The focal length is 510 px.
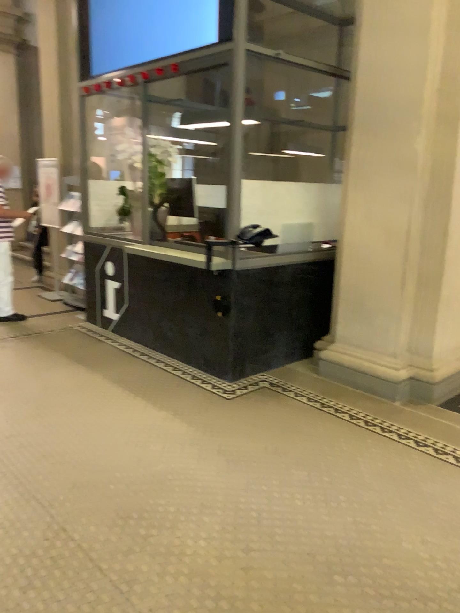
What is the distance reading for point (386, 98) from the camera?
3578mm

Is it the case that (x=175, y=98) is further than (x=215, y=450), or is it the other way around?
(x=175, y=98)

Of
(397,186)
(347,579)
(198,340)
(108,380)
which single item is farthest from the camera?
(198,340)

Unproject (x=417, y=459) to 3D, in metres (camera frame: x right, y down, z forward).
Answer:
(1.07, 0.90, 2.93)

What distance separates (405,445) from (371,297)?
1.21 meters

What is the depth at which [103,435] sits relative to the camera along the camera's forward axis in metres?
3.12

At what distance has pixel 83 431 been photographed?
317cm

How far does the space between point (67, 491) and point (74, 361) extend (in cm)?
196

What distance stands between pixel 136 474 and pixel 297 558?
38.9 inches

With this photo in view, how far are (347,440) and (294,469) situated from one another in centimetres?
50

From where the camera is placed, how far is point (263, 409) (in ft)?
11.8

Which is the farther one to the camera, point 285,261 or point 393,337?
point 285,261

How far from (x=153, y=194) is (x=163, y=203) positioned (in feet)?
0.43

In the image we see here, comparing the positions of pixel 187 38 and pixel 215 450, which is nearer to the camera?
pixel 215 450

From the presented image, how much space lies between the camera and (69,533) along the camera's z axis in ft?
7.37

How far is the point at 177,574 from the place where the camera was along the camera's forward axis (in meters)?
2.02

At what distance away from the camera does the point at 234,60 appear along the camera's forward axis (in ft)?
11.6

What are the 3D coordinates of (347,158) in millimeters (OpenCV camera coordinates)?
(894, -1127, 3898)

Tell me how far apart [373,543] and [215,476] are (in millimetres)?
869

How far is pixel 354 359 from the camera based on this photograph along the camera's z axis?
3975mm

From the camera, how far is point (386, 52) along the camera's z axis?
3535 millimetres

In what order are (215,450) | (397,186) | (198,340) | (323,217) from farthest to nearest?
1. (323,217)
2. (198,340)
3. (397,186)
4. (215,450)

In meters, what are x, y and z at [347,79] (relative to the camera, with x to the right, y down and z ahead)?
(0.88, -1.70, 3.83)
